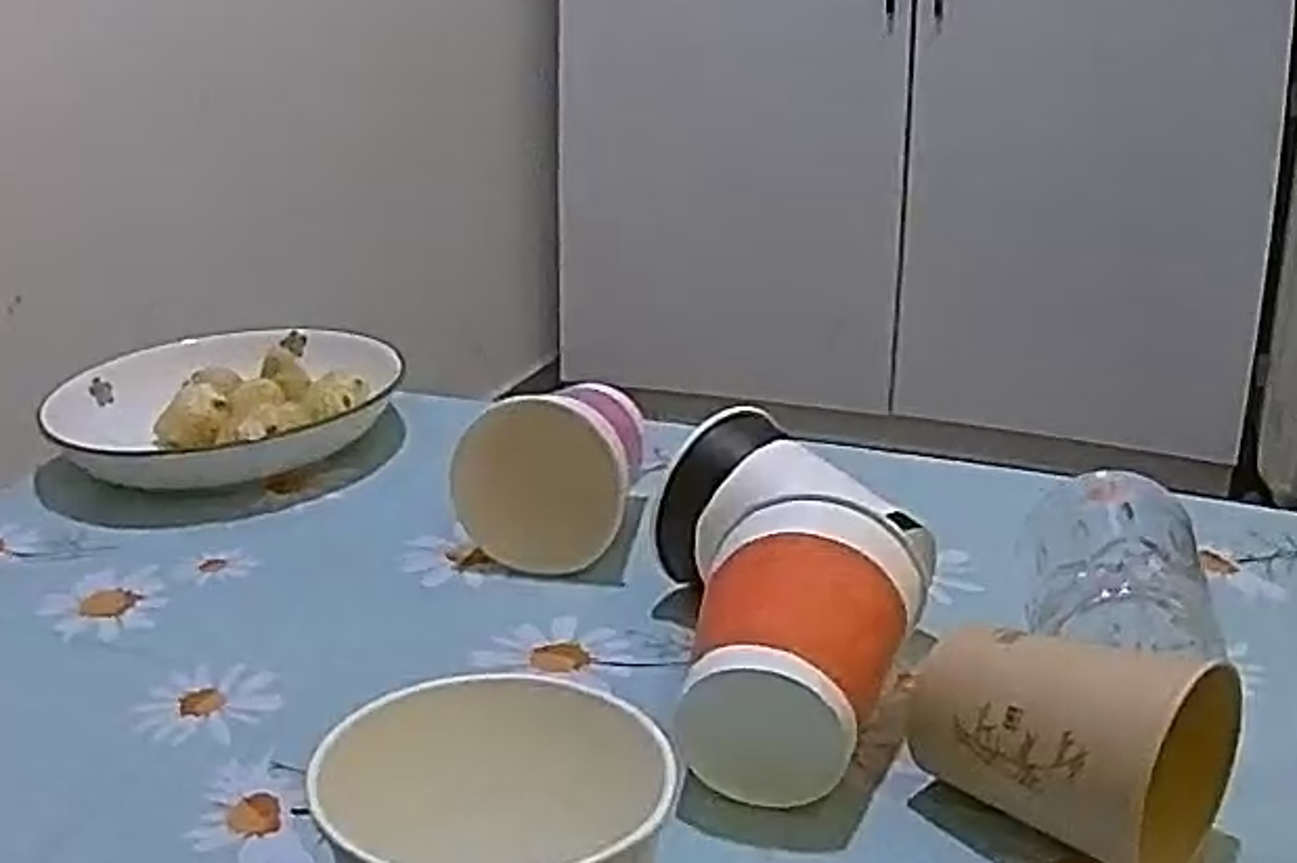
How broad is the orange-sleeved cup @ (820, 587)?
6.2 cm, roughly.

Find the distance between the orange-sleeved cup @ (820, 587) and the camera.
It's roughly 39.9 cm from the lens.

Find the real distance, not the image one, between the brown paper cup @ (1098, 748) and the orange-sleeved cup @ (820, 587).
approx 10.4 cm

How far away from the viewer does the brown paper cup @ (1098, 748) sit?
About 33.9 cm.

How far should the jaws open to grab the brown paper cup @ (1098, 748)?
Maybe 5.6 cm.

